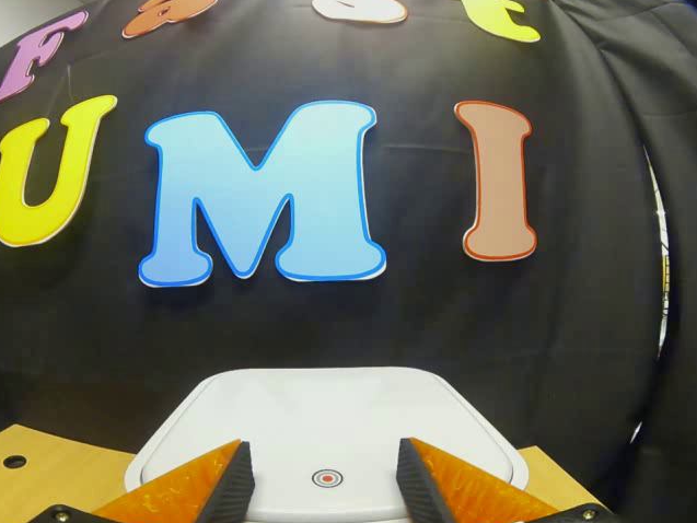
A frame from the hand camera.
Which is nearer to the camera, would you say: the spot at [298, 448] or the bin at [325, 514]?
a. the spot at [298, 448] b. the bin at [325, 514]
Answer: b
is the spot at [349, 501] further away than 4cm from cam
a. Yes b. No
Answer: a
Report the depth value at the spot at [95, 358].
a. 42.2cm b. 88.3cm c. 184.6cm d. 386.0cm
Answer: a
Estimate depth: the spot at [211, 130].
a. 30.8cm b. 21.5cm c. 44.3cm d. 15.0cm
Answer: c
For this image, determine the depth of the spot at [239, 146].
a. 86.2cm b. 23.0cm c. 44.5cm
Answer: c
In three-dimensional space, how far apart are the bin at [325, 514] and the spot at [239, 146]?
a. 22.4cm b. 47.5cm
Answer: b
